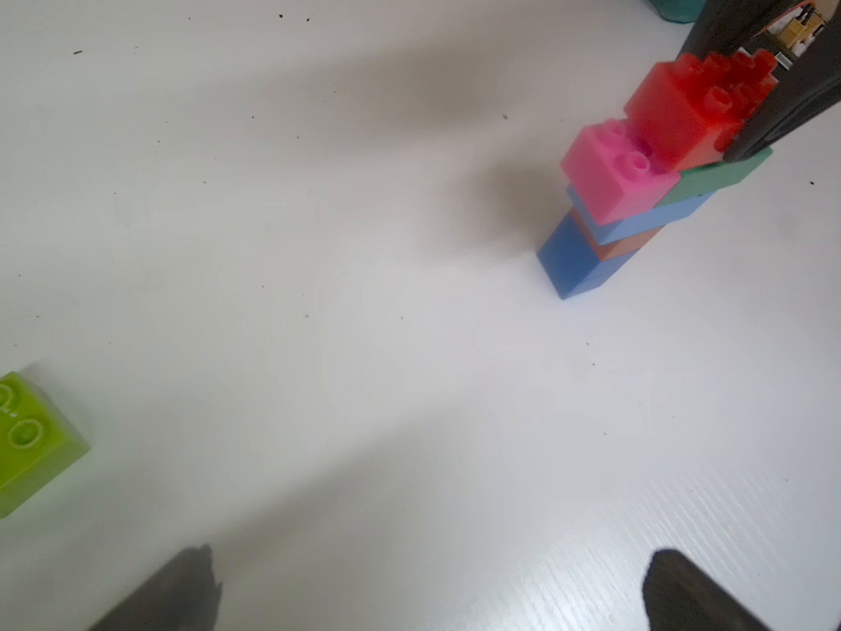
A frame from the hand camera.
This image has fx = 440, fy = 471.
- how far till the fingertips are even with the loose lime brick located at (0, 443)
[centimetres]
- About 5.0 centimetres.
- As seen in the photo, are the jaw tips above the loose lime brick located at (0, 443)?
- No.
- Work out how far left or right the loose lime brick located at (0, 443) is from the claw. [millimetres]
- 141 millimetres left.
